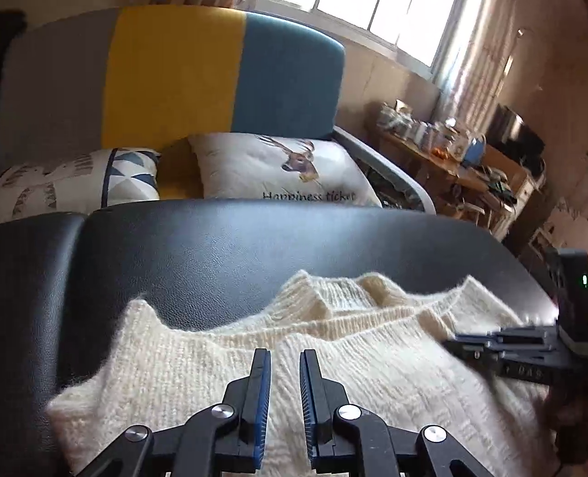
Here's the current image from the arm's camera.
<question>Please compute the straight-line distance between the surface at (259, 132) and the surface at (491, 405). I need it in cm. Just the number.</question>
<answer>88.3</answer>
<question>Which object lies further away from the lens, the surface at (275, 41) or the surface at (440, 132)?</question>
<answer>surface at (440, 132)</answer>
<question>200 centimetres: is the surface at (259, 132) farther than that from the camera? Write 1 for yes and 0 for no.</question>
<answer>0</answer>
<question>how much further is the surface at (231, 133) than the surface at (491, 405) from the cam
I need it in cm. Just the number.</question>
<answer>59.8</answer>
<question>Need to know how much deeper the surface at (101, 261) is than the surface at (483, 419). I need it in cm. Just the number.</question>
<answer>7.4</answer>
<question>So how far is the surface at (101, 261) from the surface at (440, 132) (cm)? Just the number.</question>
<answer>145.9</answer>
